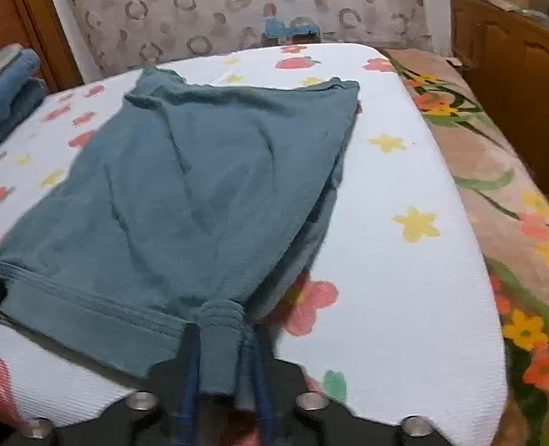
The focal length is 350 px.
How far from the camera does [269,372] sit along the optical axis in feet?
0.298

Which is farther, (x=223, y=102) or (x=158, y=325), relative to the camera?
(x=223, y=102)

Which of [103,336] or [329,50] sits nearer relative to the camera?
[103,336]

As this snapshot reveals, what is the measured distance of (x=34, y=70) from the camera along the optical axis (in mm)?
421

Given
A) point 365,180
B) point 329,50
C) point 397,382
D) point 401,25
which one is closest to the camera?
point 397,382

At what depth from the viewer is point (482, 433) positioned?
10.1 cm

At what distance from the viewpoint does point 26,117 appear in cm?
44.0

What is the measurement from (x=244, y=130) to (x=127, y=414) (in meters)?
0.227

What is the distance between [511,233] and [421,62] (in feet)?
3.074

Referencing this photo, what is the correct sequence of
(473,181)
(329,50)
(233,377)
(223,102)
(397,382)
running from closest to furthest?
1. (233,377)
2. (397,382)
3. (223,102)
4. (329,50)
5. (473,181)

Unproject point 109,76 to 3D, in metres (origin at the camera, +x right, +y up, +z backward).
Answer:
(-1.048, 0.996, -2.061)

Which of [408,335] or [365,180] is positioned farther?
[365,180]

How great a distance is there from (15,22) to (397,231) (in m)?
1.421

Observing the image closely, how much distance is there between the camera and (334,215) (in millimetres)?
195

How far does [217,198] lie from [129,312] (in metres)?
0.085

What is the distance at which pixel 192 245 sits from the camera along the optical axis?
180 millimetres

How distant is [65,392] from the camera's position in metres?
0.125

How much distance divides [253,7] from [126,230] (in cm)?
199.9

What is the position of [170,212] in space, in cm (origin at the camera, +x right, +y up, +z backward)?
(-6.0, 0.7, -20.2)

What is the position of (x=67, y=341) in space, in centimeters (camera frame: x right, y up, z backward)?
(-9.3, -5.3, -13.7)

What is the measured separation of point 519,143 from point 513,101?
0.186 meters

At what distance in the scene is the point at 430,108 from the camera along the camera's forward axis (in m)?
0.813

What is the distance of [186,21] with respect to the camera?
1.831m
